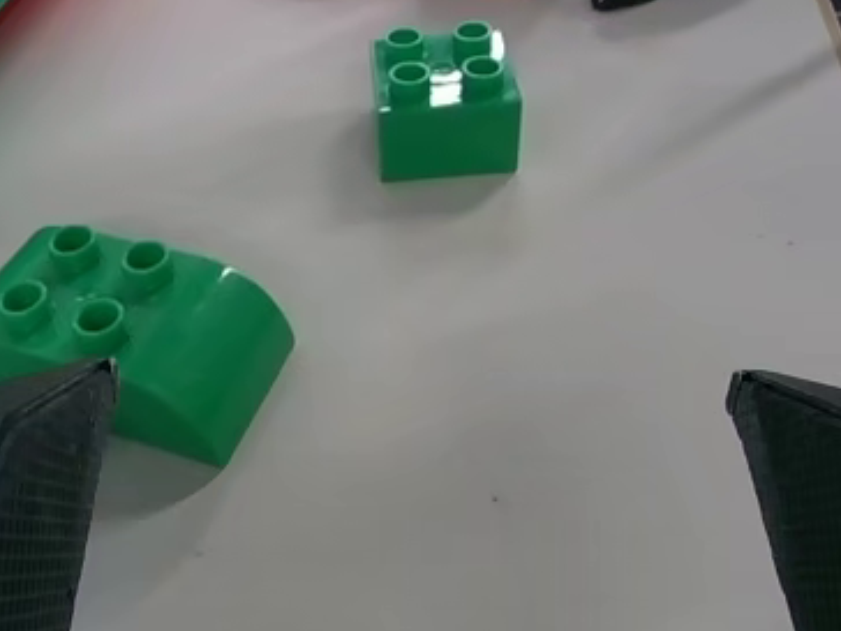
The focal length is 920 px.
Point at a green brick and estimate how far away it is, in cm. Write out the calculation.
Position in the image: (449, 102)
Edges: (374, 106), (520, 95)
Size in pixels = √((520 − 374)² + (106 − 95)²) = 146 px
Real size ≈ 3.1 cm
Distance = focal length × real size / size in pixels = 920 × 3.1 / 146 = 19.5 cm
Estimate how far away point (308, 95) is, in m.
0.231
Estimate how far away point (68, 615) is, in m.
0.087
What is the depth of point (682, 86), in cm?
21.5
